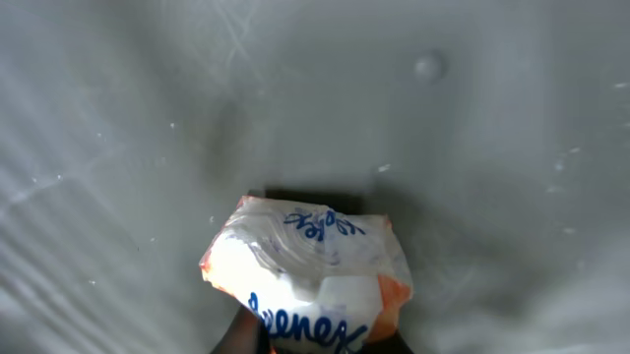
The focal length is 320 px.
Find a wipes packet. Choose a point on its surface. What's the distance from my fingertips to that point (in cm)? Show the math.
Where the fingertips would meet: at (312, 290), depth ≈ 9.5 cm
Wipes packet: at (307, 262), depth ≈ 7.0 cm
Forward = object depth - fingertip depth = 7.0 - 9.5 = -2.5 cm
Right of the fingertips ≈ -0.1 cm
Down from the fingertips ≈ -1.5 cm
Total distance = √(forward² + right² + down²) = √((-2.5)² + (-0.1)² + (-1.5)²) = 2.9 cm
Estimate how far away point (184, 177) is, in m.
0.089
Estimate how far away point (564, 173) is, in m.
0.078
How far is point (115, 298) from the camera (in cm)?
11.5
